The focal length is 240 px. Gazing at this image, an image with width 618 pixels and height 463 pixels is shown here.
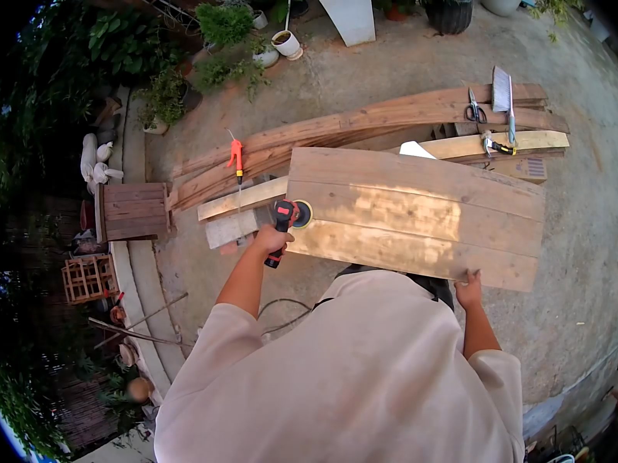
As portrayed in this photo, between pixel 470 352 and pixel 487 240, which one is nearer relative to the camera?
pixel 470 352

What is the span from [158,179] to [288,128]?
2062 mm

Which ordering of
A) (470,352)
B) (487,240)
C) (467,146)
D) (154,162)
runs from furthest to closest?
(154,162) > (467,146) > (487,240) > (470,352)

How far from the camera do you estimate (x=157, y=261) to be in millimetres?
2270

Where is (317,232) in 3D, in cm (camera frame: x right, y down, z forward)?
(2.6, 0.5, 78.0)

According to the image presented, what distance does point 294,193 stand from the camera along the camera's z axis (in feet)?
2.632

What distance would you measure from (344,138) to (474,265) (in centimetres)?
63.5

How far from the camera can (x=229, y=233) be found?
1185 mm

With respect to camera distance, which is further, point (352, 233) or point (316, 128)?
point (316, 128)

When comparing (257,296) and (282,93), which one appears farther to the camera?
(282,93)

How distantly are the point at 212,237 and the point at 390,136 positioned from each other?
4.020ft

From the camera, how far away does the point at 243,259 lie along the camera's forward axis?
20.49 inches

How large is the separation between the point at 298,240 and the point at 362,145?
906 mm

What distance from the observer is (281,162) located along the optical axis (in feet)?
2.993

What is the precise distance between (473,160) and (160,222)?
2.550 metres

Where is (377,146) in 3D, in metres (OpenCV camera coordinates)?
(0.430, -0.545, 1.405)

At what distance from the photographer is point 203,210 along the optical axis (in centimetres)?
117.4

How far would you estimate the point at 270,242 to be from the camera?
1.901 ft

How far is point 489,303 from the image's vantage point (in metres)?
1.041

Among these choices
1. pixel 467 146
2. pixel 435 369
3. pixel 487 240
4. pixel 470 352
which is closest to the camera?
pixel 435 369

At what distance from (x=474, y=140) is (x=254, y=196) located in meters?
0.955

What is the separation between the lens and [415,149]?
674 millimetres

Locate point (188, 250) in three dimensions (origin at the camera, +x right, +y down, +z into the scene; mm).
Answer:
(-1129, 171, 2025)
